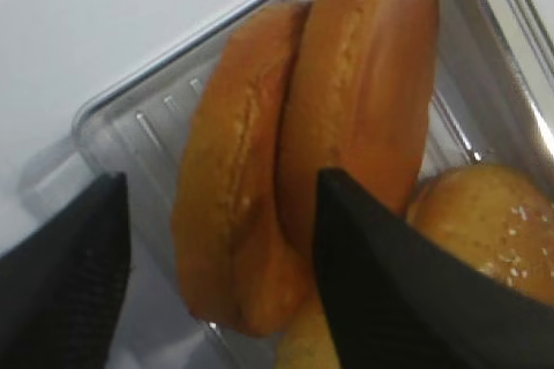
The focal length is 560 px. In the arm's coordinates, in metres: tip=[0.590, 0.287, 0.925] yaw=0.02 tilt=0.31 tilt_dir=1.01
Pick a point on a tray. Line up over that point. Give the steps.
Tray: at (507, 105)
Spot straight below the gripper: (216, 223)
Offset right in the image ~ 0.117 m
Offset up in the image ~ 0.016 m
Image right, in the arm's axes = (cos(yaw), sin(yaw)) = (cos(0.02), sin(0.02)) = (1.000, 0.020)
Image up, in the arm's axes = (-sin(yaw), cos(yaw)) = (-0.020, 1.000)
Move = offset right * image right + offset up * image up = 0.117 * (1.000, 0.020) + 0.016 * (-0.020, 1.000) = (0.117, 0.018) m
Goal = tip + move = (0.590, 0.287) + (0.117, 0.018) = (0.707, 0.305) m
Distance to move = sqrt(0.117**2 + 0.018**2) = 0.118 m
Lined up before the move (within 0.02 m)? 0.118 >= 0.02, so no
